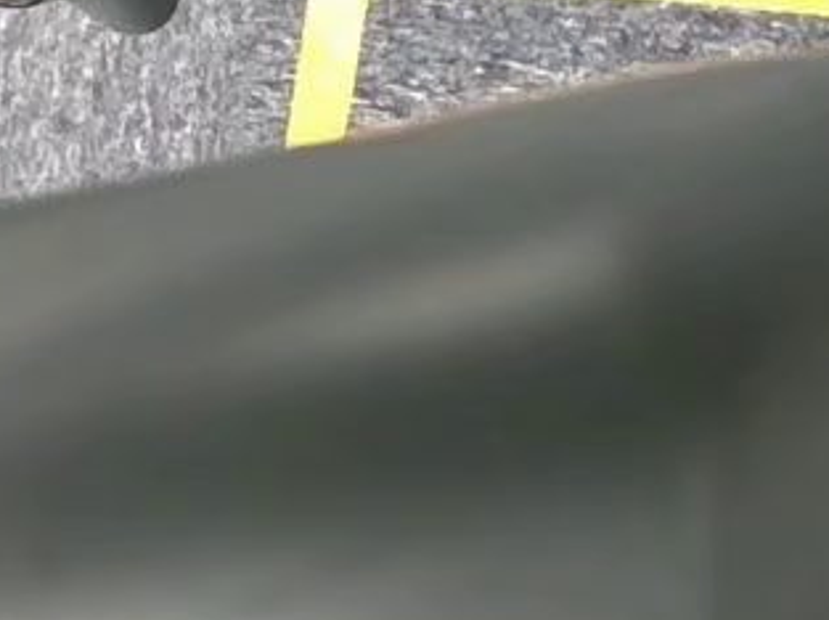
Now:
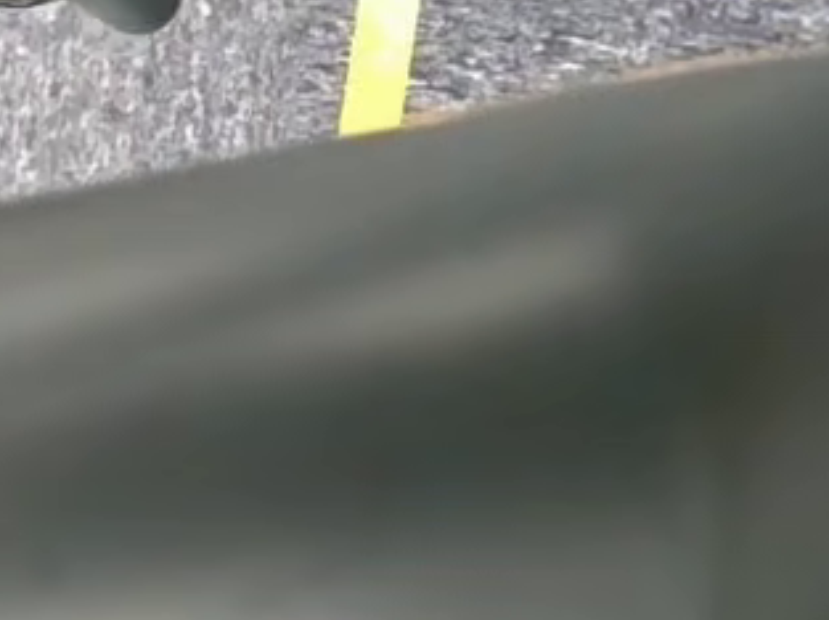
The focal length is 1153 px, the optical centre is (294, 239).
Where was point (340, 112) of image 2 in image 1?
[286, 128]
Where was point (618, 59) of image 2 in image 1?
[555, 83]
